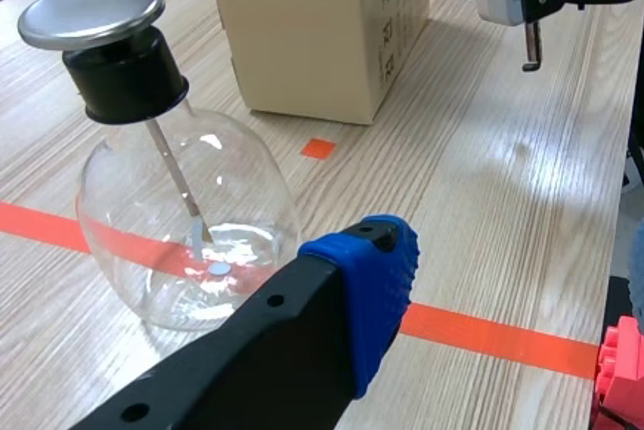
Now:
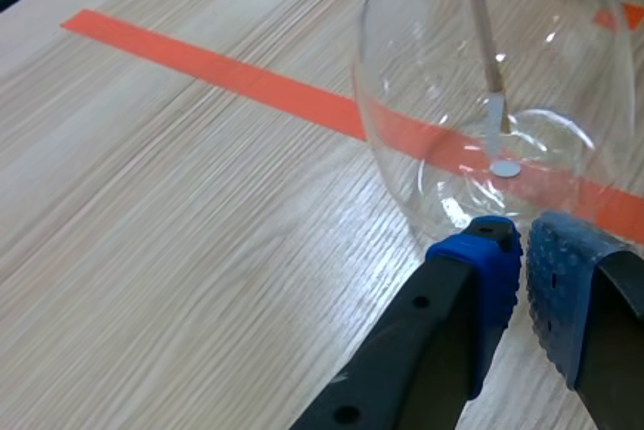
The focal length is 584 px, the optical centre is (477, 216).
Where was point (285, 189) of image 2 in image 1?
[31, 302]
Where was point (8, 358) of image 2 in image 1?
out of view
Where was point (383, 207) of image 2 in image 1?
[118, 308]
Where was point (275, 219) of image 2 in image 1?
[20, 328]
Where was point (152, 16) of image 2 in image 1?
out of view
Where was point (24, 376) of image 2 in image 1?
out of view
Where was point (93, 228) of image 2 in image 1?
out of view
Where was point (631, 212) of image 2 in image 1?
hidden
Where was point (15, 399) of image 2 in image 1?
out of view
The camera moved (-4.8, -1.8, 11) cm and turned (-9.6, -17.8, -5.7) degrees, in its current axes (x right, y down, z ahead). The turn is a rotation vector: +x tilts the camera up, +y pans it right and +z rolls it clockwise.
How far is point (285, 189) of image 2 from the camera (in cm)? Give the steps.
Match in image 1: (31, 302)
Lens distortion: too large to triangulate
Depth ≈ 25.8 cm
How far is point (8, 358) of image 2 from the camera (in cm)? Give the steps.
Match in image 1: out of view, so can't triangulate
Depth ≈ 23.0 cm
